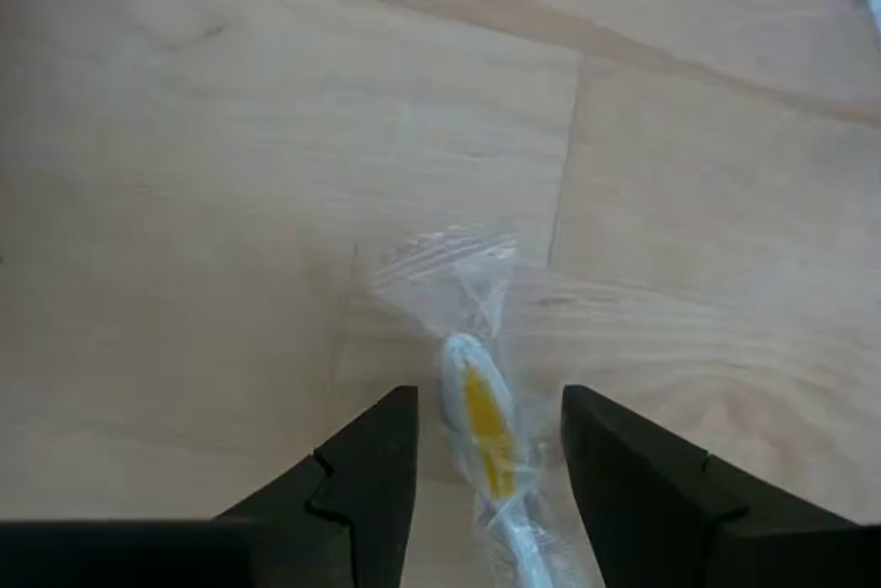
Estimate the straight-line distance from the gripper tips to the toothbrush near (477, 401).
5 millimeters
